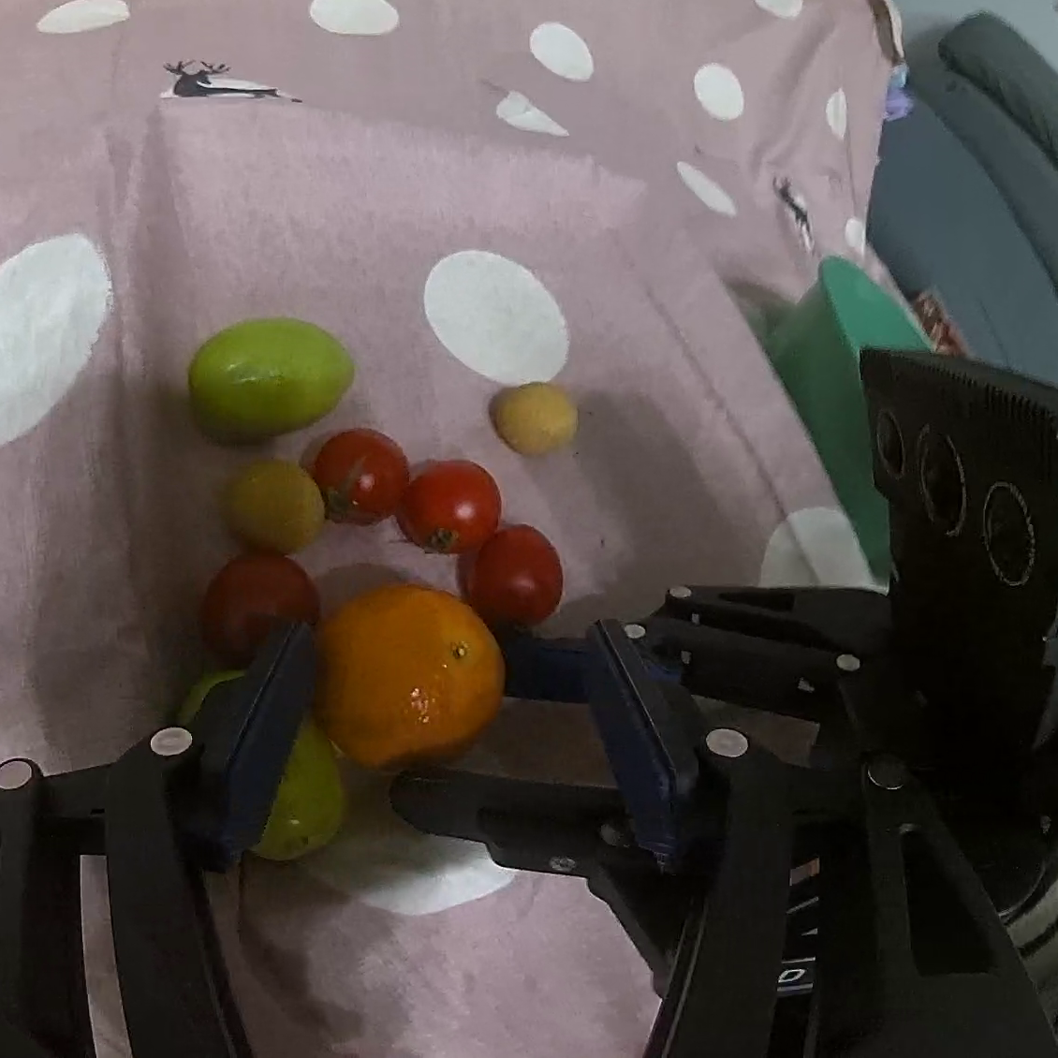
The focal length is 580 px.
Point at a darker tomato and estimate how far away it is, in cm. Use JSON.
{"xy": [359, 472], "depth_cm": 15.4}
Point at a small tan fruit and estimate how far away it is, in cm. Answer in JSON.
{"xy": [536, 418], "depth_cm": 19.3}
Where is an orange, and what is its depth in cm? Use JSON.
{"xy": [410, 667], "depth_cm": 11.5}
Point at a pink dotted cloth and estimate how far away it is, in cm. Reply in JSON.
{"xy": [78, 109], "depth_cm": 19.4}
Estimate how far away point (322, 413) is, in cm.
16.7
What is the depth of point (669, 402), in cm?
24.3
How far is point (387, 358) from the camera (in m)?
0.202
